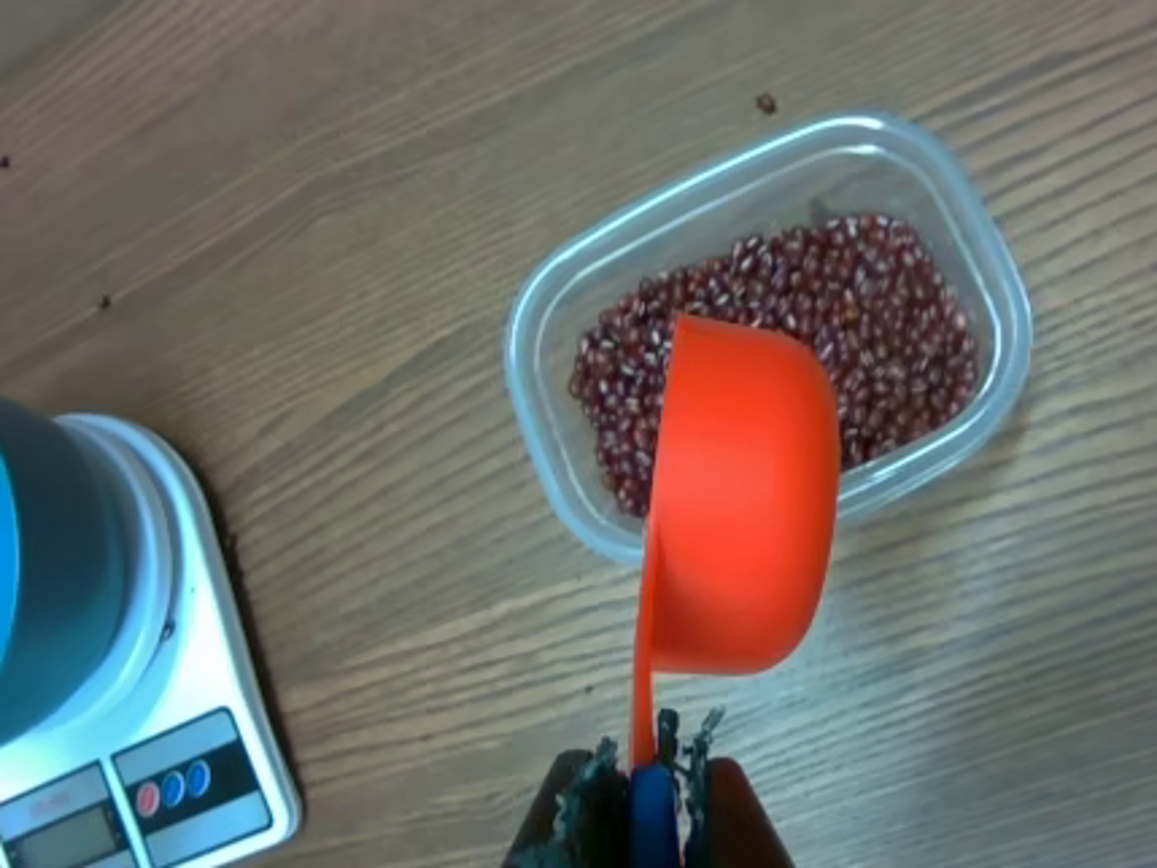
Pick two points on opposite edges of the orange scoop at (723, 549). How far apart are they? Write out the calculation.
True size ≈ 2.7 cm
Edges: (648, 540), (827, 563)
Apparent size = √((827 − 648)² + (563 − 540)²) = 180 px
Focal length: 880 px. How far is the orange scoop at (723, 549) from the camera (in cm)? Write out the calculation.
Distance from the camera = focal length × true size ÷ apparent size = 880 × 2.7 ÷ 180 = 13.2 cm
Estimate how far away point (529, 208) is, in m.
0.38
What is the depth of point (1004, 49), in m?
0.33
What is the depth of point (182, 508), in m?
0.38
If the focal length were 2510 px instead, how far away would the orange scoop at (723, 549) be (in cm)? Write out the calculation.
Distance from the camera = focal length × true size ÷ apparent size = 2510 × 2.7 ÷ 180 = 37.6 cm
